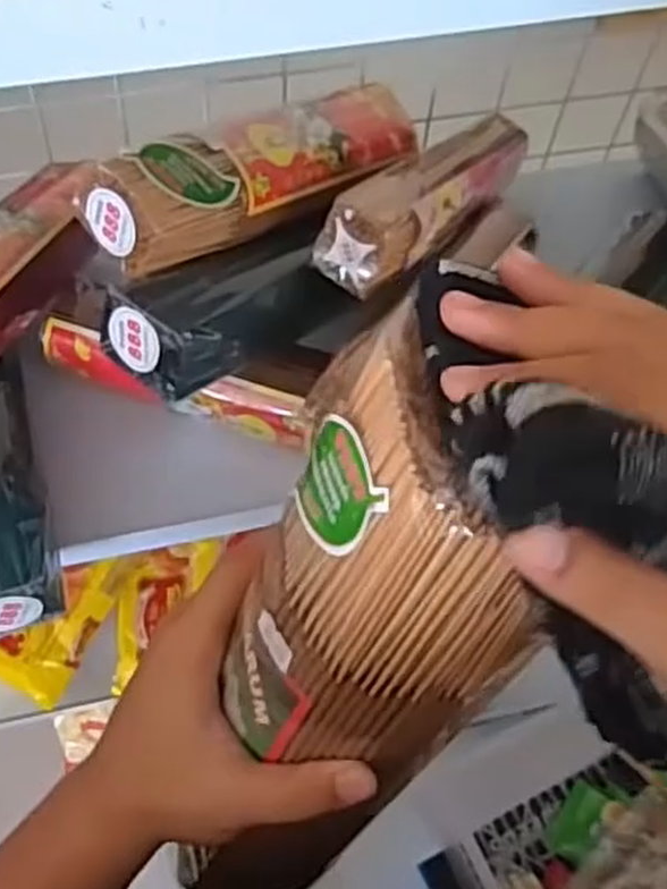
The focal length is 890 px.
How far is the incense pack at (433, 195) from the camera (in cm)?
65.3
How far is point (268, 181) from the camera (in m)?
0.564
